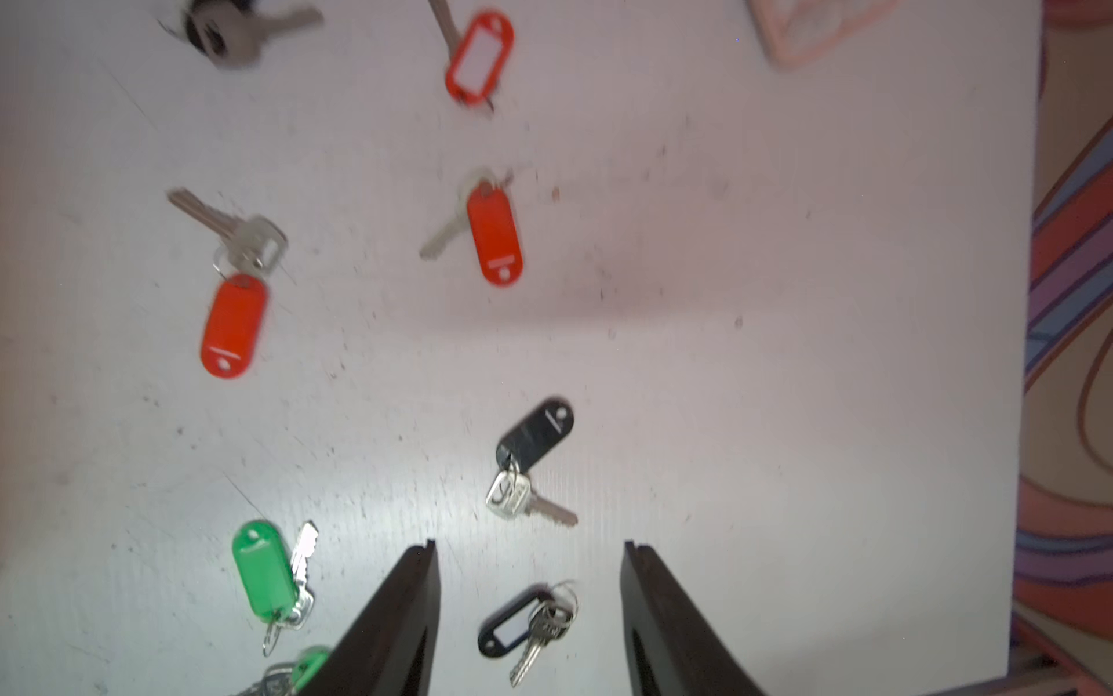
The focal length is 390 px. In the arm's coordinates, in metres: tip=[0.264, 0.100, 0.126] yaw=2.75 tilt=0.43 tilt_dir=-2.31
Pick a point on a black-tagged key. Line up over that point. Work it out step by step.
Black-tagged key: at (535, 436)
Spot straight below the gripper: (506, 430)
Error right in the picture ~ 0.015 m
Error up in the picture ~ -0.003 m
Picture right, in the arm's axes = (cos(yaw), sin(yaw)) = (cos(2.75), sin(2.75)) = (-0.924, 0.382)
Picture up, in the arm's axes = (-sin(yaw), cos(yaw)) = (-0.382, -0.924)
Move = error right * picture right + error up * picture up = 0.015 * (-0.924, 0.382) + (-0.003) * (-0.382, -0.924) = (-0.013, 0.009) m
New position = tip + move = (0.264, 0.100) + (-0.013, 0.009) = (0.251, 0.109) m
Length of the move = sqrt((-0.013)**2 + 0.009**2) = 0.016 m
Lined up before the move (within 0.02 m)? 0.016 < 0.02, so yes
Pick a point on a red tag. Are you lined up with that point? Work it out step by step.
Red tag: at (488, 39)
Spot straight below the gripper: (506, 430)
Error right in the picture ~ -0.009 m
Error up in the picture ~ 0.190 m
Picture right, in the arm's axes = (cos(yaw), sin(yaw)) = (cos(2.75), sin(2.75)) = (-0.924, 0.382)
Picture up, in the arm's axes = (-sin(yaw), cos(yaw)) = (-0.382, -0.924)
Move = error right * picture right + error up * picture up = -0.009 * (-0.924, 0.382) + 0.190 * (-0.382, -0.924) = (-0.064, -0.179) m
New position = tip + move = (0.264, 0.100) + (-0.064, -0.179) = (0.200, -0.079) m
Length of the move = sqrt((-0.064)**2 + (-0.179)**2) = 0.190 m
Lined up (within 0.02 m)? 0.190 >= 0.02, so no
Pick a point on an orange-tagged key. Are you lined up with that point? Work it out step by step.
Orange-tagged key: at (241, 296)
Spot straight below the gripper: (506, 430)
Error right in the picture ~ -0.128 m
Error up in the picture ~ 0.067 m
Picture right, in the arm's axes = (cos(yaw), sin(yaw)) = (cos(2.75), sin(2.75)) = (-0.924, 0.382)
Picture up, in the arm's axes = (-sin(yaw), cos(yaw)) = (-0.382, -0.924)
Move = error right * picture right + error up * picture up = -0.128 * (-0.924, 0.382) + 0.067 * (-0.382, -0.924) = (0.093, -0.111) m
New position = tip + move = (0.264, 0.100) + (0.093, -0.111) = (0.357, -0.011) m
Length of the move = sqrt(0.093**2 + (-0.111)**2) = 0.145 m
Lined up (within 0.02 m)? 0.145 >= 0.02, so no
